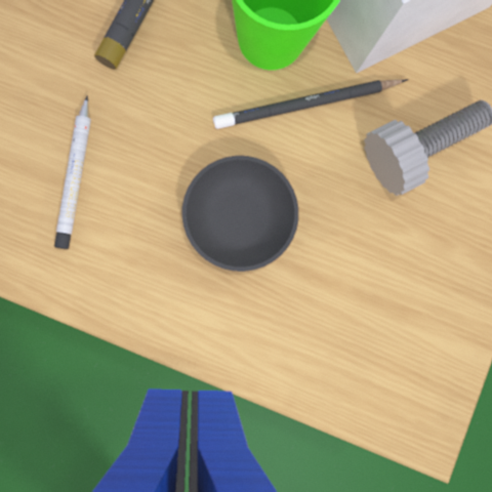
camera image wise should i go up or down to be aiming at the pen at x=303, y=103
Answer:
up
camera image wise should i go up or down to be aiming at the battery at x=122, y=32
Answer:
up
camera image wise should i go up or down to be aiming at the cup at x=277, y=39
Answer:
up
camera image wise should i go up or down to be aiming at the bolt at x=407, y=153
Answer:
up
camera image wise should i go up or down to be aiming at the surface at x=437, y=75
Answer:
up
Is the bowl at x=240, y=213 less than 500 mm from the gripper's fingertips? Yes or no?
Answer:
Yes
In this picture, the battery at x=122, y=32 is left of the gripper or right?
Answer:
left
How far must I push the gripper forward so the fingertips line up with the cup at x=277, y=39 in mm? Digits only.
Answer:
254
